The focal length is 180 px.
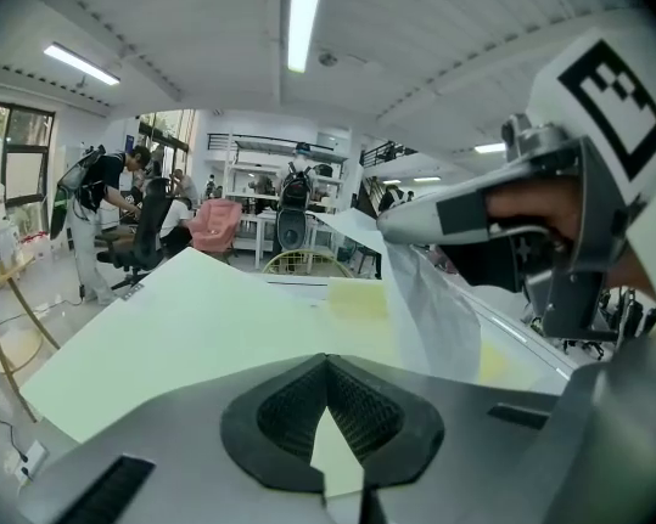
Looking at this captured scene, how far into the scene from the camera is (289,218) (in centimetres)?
176.4

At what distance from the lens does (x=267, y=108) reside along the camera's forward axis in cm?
263.4

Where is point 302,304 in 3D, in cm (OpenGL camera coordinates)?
(-4.7, -7.9, -33.3)

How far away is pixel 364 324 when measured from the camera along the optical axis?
32.6cm

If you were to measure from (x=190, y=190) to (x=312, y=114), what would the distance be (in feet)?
9.101

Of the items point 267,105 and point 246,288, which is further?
point 267,105

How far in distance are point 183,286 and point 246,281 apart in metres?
0.104

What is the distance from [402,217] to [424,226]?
17mm

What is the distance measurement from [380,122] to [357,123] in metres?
0.433

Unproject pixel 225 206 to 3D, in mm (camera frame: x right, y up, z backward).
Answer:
(-1502, 840, -2464)

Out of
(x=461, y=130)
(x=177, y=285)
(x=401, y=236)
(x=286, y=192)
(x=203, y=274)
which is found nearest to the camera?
(x=401, y=236)

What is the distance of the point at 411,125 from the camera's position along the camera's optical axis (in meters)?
2.914

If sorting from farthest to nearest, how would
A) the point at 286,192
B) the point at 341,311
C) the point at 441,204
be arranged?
the point at 286,192 → the point at 341,311 → the point at 441,204

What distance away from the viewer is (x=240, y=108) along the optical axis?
256.4cm

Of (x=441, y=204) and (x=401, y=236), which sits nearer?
(x=441, y=204)

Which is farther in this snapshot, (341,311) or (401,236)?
(341,311)

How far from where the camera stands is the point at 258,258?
7.621 ft

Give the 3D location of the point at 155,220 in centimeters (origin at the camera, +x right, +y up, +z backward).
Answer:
(-147.1, 37.0, -121.2)

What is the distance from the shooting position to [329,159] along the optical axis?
3.011 metres

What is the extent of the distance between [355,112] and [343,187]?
1.490 meters

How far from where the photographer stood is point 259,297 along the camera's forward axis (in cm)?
28.8

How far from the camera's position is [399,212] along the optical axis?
0.117m

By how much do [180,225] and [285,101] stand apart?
2707mm
